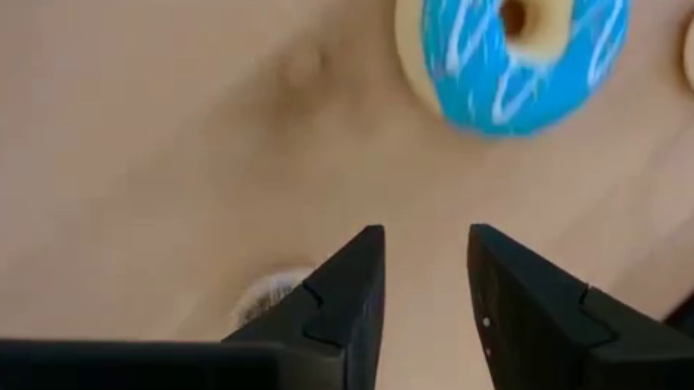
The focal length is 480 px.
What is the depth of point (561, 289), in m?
0.071
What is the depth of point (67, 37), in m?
0.151
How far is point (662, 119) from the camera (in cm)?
22.0
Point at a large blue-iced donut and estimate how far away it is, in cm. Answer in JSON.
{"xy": [513, 2], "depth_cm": 16.3}
